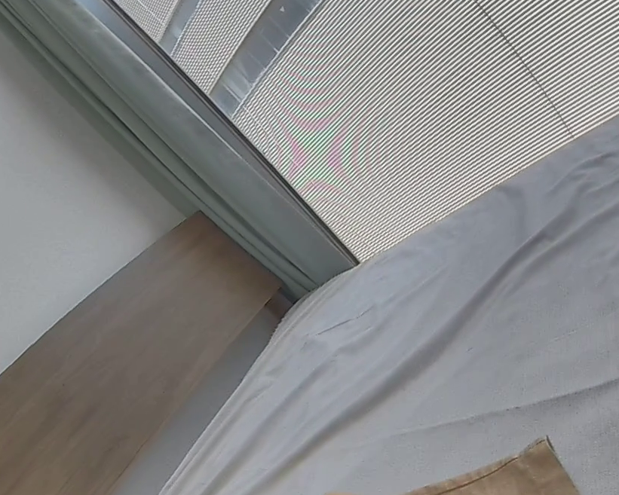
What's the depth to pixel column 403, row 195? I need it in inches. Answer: 43.6 inches
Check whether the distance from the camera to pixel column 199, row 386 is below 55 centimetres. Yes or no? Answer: no
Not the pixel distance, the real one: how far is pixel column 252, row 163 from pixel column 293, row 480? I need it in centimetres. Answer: 97.6 centimetres
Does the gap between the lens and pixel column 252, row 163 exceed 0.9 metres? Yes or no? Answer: yes
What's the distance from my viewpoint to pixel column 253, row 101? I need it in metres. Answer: 1.204 metres
